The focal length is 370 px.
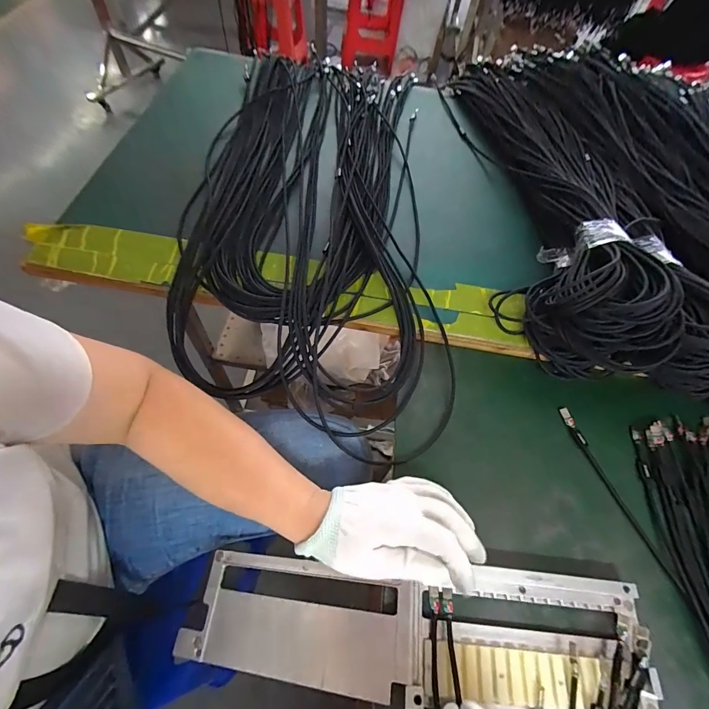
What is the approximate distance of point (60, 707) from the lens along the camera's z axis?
33.9 cm

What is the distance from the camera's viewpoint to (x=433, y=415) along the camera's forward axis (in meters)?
0.404

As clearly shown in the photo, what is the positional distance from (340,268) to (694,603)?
19.00 inches

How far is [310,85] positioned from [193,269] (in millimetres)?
514

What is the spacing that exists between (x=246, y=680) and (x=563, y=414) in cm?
95.2

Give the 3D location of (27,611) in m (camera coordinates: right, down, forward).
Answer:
(-0.210, 0.165, 0.237)

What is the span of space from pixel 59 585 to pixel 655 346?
61.3 centimetres

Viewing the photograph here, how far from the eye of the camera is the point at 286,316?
425 millimetres

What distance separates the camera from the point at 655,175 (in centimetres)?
56.1

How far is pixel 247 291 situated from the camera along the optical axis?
428 mm

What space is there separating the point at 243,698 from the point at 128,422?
868 millimetres

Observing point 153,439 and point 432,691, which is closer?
point 432,691

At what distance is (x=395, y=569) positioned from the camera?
28.2 cm

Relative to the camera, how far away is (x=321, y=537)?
0.936 ft

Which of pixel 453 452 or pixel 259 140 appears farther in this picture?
pixel 259 140

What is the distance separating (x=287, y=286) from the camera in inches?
17.70

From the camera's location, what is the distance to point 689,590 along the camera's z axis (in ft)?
1.116

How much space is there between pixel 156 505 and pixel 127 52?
2479 millimetres

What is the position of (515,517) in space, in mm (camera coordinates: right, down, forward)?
(160, 162, 365)

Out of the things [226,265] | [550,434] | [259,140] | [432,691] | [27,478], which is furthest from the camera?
[259,140]

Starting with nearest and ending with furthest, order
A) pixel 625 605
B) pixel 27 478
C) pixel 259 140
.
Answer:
pixel 27 478, pixel 625 605, pixel 259 140

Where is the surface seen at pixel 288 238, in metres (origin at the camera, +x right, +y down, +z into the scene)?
(-0.090, -0.156, 0.497)
